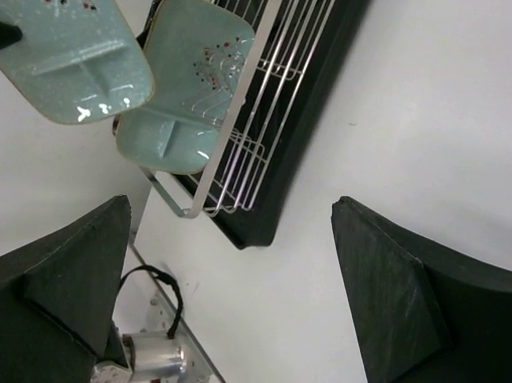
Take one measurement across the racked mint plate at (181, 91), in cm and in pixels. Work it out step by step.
Physical span ~ 21.0 cm
Opposite edges: (152, 169), (213, 5)
Span in the image = sqrt((213 - 152)**2 + (169 - 5)**2) = 175 px
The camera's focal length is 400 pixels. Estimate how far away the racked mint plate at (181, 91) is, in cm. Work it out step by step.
Depth = focal length * physical span / span in the image = 400 * 21.0 / 175 = 48.0 cm
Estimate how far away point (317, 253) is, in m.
0.440
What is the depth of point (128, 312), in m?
0.756
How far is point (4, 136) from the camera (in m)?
0.730
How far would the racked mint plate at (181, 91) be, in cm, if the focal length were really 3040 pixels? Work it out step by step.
Depth = focal length * physical span / span in the image = 3040 * 21.0 / 175 = 364.8 cm
